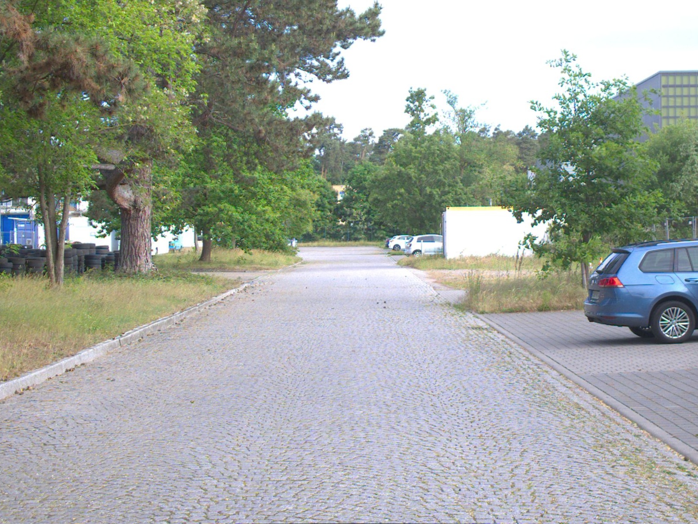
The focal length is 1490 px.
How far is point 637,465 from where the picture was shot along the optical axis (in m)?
10.6

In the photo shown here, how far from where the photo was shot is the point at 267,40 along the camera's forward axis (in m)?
35.4

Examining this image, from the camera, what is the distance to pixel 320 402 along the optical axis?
14020 mm

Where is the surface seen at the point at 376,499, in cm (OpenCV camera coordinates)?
(16, 140, 885)

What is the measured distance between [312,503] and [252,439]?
284 centimetres

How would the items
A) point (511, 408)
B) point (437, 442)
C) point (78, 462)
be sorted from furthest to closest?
1. point (511, 408)
2. point (437, 442)
3. point (78, 462)

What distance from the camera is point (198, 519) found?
8218mm

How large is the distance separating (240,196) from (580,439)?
57252mm

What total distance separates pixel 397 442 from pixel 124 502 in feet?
9.86

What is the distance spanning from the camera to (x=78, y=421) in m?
12.8

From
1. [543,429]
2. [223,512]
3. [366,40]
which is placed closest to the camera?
[223,512]

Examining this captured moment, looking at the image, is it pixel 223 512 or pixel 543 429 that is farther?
pixel 543 429

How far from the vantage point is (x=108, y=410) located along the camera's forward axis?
13752 millimetres

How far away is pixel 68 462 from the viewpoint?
10438mm

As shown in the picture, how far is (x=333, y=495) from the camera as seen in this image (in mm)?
9001

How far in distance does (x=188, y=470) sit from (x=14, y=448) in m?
1.83

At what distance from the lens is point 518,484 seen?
946cm

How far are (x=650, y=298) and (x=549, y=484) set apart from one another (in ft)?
40.6

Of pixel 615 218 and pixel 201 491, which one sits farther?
pixel 615 218

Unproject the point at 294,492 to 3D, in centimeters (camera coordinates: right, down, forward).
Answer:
(-33, 140, 917)

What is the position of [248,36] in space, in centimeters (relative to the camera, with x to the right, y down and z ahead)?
(-251, -561, 3747)

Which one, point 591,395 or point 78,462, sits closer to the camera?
point 78,462

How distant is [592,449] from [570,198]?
2117 centimetres
